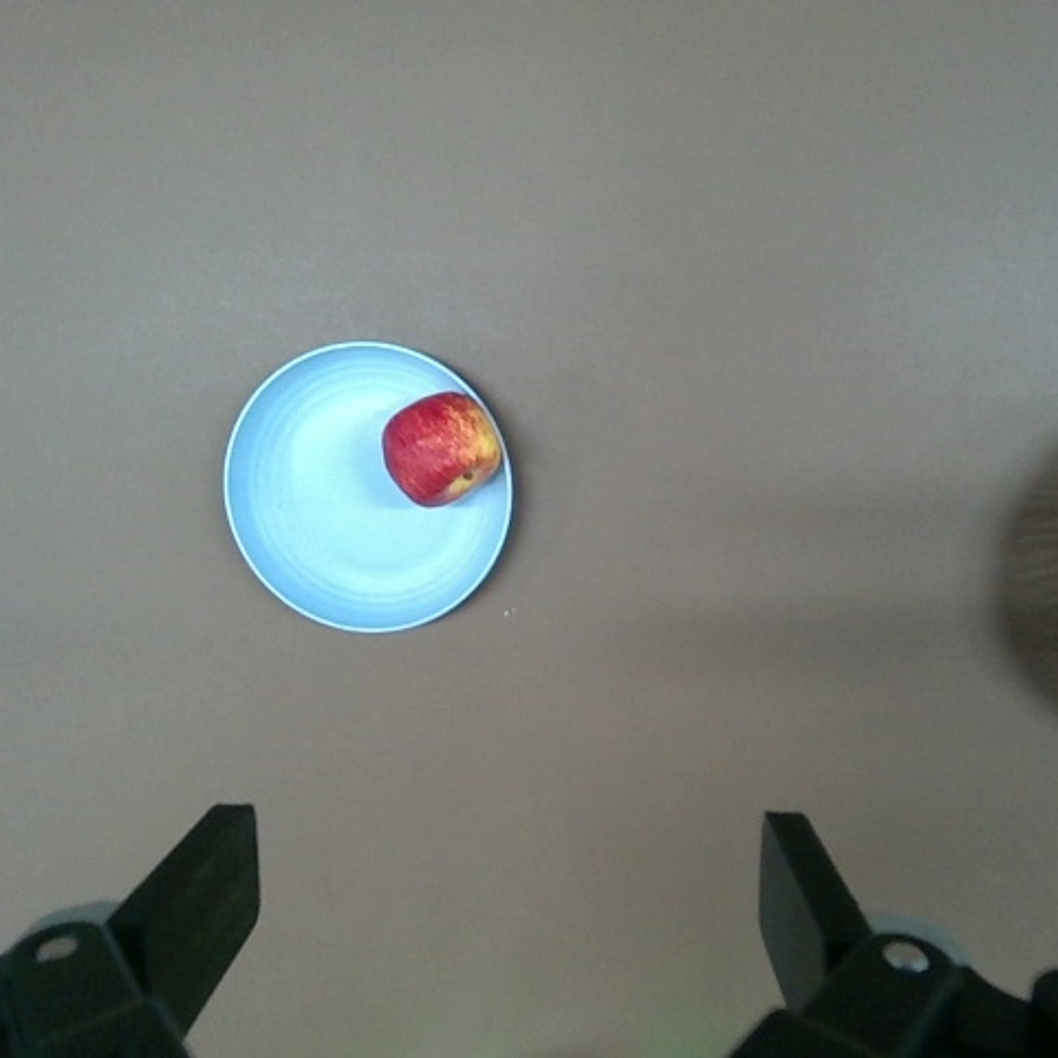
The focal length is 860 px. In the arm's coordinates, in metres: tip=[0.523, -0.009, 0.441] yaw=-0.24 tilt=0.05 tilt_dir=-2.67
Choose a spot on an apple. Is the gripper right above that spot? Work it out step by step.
Apple: pixel (441, 450)
Where the gripper would land: (575, 549)
Offset right in the picture ≈ -0.079 m
Offset up in the picture ≈ 0.072 m
Picture right, in the arm's axes = (cos(yaw), sin(yaw)) = (cos(-0.24), sin(-0.24)) = (0.971, -0.238)
Picture up, in the arm's axes = (-sin(yaw), cos(yaw)) = (0.238, 0.971)
Move = offset right × picture right + offset up × picture up = -0.079 × (0.971, -0.238) + 0.072 × (0.238, 0.971) = (-0.060, 0.089) m
Goal = tip + move = (0.523, -0.009) + (-0.060, 0.089) = (0.463, 0.080) m
Distance to move = √((-0.060)² + 0.089²) = 0.107 m
Lined up (within 0.02 m)? 0.107 ≥ 0.02, so no
